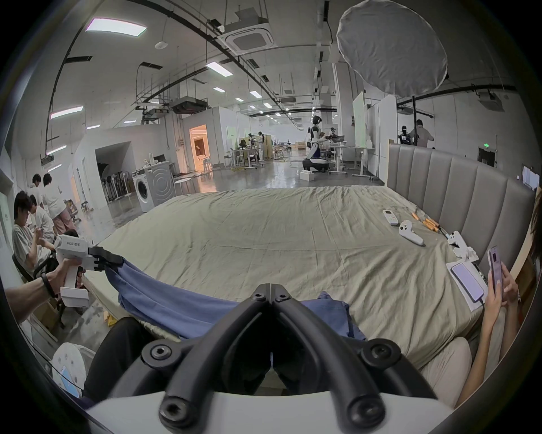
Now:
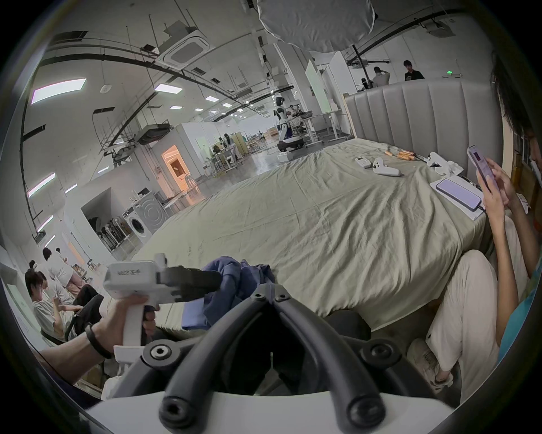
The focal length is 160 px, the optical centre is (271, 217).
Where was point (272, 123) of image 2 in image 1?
[303, 137]
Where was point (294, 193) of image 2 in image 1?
[316, 225]
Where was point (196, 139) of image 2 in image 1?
[227, 126]
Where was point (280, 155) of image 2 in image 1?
[302, 172]
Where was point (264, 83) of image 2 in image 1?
[309, 97]
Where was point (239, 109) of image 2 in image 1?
[277, 113]
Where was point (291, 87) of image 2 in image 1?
[333, 110]
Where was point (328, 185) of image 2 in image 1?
[352, 231]
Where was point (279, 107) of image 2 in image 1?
[315, 125]
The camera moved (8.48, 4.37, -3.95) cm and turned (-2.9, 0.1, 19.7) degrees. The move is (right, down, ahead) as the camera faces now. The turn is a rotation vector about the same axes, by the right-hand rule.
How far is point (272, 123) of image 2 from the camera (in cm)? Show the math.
Match in image 1: (303, 137)
Lens distortion: too large to triangulate
Depth ~ 642.2 cm
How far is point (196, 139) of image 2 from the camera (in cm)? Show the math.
Match in image 1: (227, 126)
Lens distortion: too large to triangulate
Depth ~ 635.9 cm
